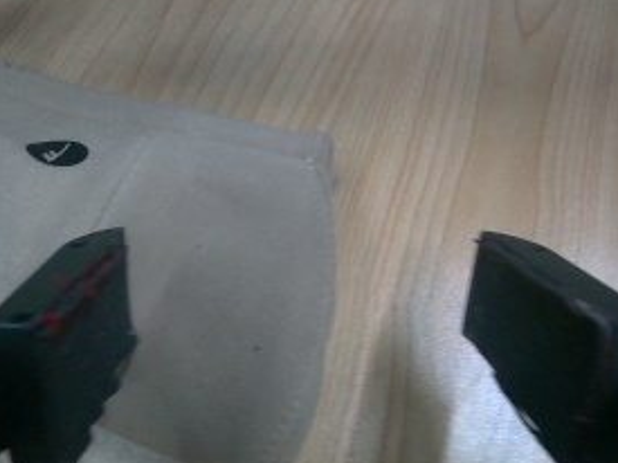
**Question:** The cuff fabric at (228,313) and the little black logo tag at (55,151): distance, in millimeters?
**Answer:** 62 millimeters

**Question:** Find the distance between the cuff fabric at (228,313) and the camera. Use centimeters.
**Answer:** 10.6 centimeters

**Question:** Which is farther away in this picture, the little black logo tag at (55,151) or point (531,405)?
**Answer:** the little black logo tag at (55,151)

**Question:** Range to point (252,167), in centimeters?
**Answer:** 13.2 centimeters

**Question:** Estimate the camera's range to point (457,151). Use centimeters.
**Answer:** 15.2 centimeters

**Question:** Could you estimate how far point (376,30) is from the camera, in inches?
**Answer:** 6.9 inches

